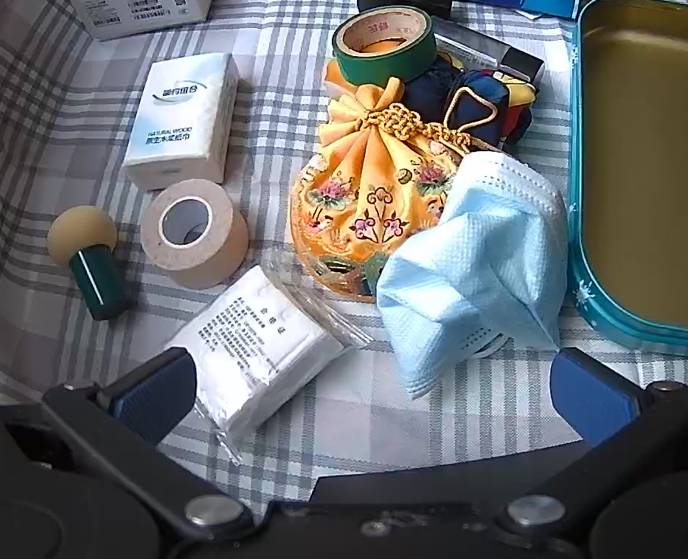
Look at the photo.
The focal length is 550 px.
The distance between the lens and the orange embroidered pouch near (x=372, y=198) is 21 centimetres.
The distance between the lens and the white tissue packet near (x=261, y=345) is 22 centimetres.
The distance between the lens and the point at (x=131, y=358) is 26 centimetres.
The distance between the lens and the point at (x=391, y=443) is 22 centimetres.
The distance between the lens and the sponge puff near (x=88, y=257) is 25 centimetres.
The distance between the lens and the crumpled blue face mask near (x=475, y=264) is 18 centimetres.
